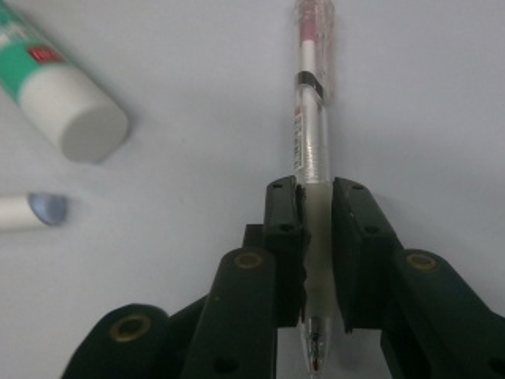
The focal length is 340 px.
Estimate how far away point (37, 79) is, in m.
0.115
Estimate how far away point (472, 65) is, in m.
0.139
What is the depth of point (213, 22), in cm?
15.3
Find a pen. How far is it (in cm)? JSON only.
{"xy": [316, 93], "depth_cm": 10.0}
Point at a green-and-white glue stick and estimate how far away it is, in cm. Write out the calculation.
Pixel: (79, 119)
Opposite edges: (10, 95), (55, 49)
Apparent span = √((55 − 10)² + (95 − 49)²) = 64 px
Actual span ≈ 2.3 cm
Distance = focal length × actual span ÷ apparent span = 340 × 2.3 ÷ 64 = 12.2 cm
